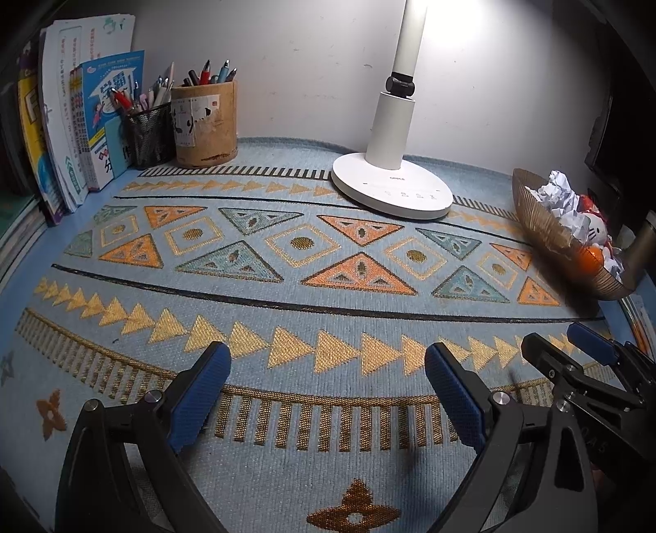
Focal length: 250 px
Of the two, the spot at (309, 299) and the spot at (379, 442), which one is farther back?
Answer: the spot at (309, 299)
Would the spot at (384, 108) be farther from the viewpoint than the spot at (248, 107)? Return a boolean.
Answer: false
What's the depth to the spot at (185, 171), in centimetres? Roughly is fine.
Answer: 29 centimeters
